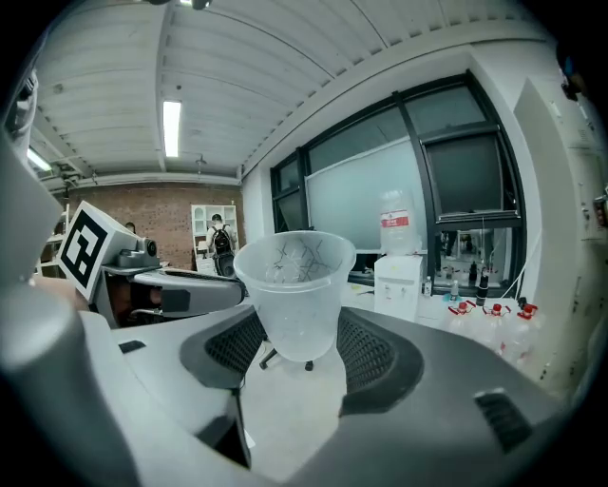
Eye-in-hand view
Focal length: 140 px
From where the picture was taken, the spot at (250, 220) is about 3.29 meters away.
The depth of the spot at (271, 135) is 2.20 meters.
Of the spot at (400, 303) and the spot at (306, 172), the one sitting further away is the spot at (306, 172).
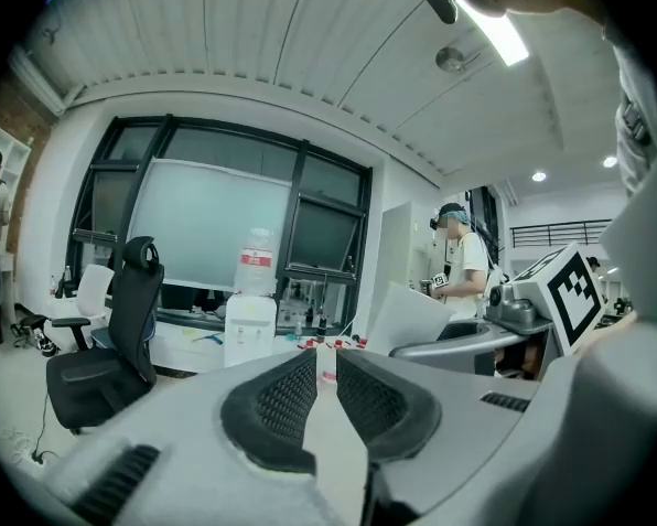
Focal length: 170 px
From where the picture was taken, the spot at (374, 233) is about 1.87 meters away.
The depth of the spot at (331, 365) is 1.27 meters.
Of the spot at (320, 329) and the spot at (348, 201), the one sitting further away is the spot at (348, 201).
